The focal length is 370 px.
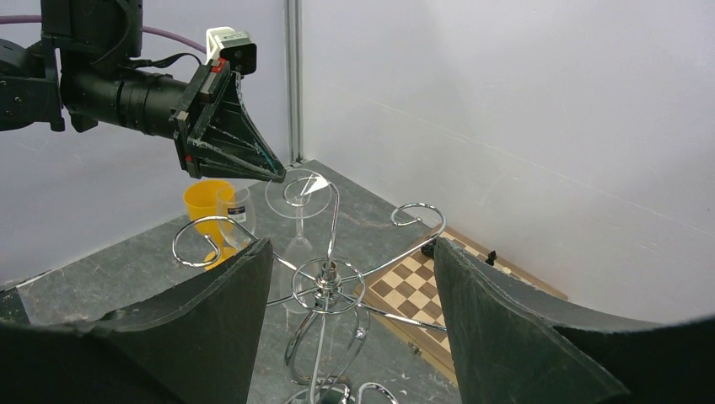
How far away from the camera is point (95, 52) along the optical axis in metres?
0.307

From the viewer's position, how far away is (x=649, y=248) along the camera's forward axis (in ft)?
1.891

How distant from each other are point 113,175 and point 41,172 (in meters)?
0.115

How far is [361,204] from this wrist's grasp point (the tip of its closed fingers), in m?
0.755

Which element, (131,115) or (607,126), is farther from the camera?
(607,126)

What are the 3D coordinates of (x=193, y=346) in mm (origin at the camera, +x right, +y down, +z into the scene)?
(-35, 31, 77)

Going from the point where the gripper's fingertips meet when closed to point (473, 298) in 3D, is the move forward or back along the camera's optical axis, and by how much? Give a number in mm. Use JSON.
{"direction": "back", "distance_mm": 50}

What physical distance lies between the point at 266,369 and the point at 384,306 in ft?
0.706

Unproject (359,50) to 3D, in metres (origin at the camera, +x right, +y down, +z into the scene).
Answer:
(0.008, -0.340, 0.807)

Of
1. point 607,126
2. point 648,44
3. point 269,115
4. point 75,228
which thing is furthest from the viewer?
point 269,115

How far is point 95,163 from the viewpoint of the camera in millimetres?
708

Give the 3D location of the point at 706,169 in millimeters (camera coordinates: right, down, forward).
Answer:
(480, -46, 493)

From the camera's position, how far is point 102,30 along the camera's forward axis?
0.301m

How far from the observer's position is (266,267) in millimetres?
138

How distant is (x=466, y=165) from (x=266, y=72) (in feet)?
1.773

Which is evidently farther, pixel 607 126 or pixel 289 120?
pixel 289 120

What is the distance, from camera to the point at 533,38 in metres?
0.572

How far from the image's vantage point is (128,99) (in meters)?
0.326

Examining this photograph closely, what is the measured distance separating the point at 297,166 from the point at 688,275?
884 mm

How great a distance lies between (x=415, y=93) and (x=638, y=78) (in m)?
0.373

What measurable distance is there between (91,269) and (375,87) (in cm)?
67.9

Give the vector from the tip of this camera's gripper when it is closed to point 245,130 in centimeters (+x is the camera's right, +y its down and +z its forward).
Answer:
(-10.5, -8.7, 20.0)

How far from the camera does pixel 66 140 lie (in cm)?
65.5

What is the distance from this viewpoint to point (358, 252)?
2.530ft

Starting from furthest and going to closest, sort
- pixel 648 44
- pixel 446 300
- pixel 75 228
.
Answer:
pixel 75 228
pixel 648 44
pixel 446 300

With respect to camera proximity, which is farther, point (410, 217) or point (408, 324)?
point (410, 217)

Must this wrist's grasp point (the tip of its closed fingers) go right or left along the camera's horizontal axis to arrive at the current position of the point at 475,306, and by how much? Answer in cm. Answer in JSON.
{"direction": "right", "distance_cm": 3.3}
